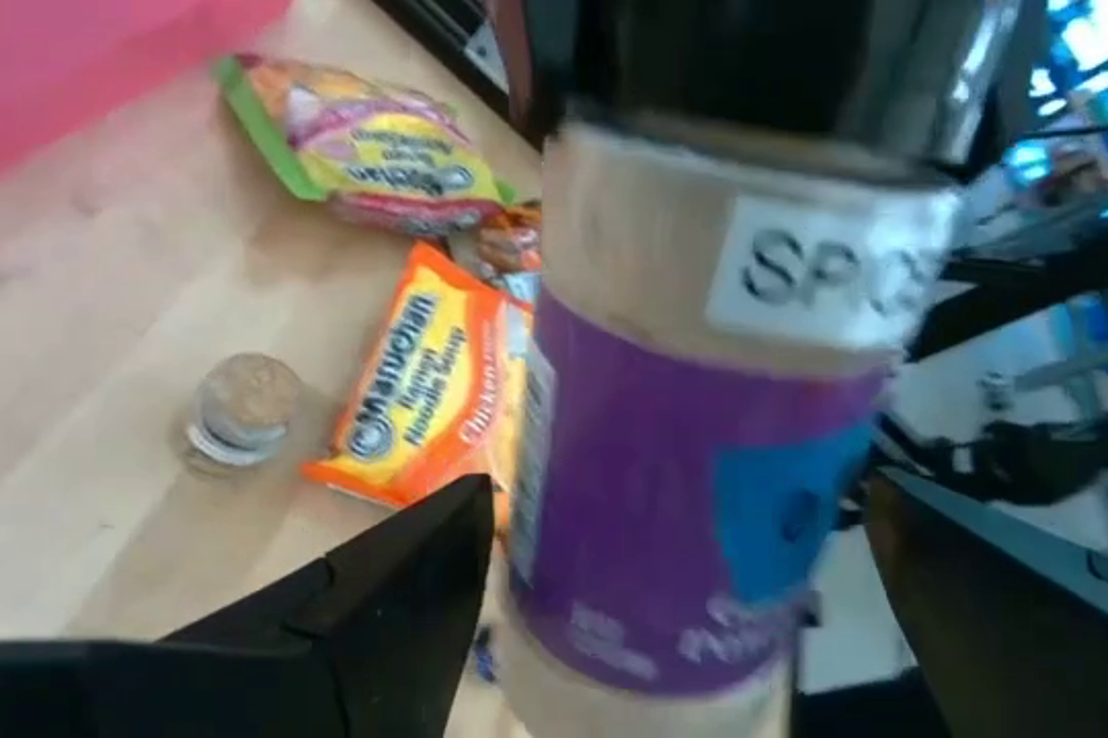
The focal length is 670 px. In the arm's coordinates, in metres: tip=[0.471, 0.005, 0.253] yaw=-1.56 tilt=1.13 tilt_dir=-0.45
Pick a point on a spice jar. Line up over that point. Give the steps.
Spice jar: at (690, 452)
Where the gripper would land: (211, 684)
Error right in the picture ≈ -0.026 m (measured in the arm's xy plane; from this camera angle, the point appears right of the landing spot)
Error up in the picture ≈ -0.012 m (measured in the arm's xy plane; from this camera angle, the point appears above the landing spot)
Picture right, in the arm's axes = (cos(yaw), sin(yaw)) = (cos(-1.56), sin(-1.56)) = (0.011, -1.000)
Picture up, in the arm's axes = (-sin(yaw), cos(yaw)) = (1.000, 0.011)
Move = error right · picture right + error up · picture up = -0.026 · (0.011, -1.000) + (-0.012) · (1.000, 0.011) = (-0.012, 0.026) m
Goal = tip + move = (0.471, 0.005) + (-0.012, 0.026) = (0.459, 0.031) m
Length of the move = √((-0.012)² + 0.026²) = 0.029 m
Lined up before the move (within 0.02 m)? 0.029 ≥ 0.02, so no
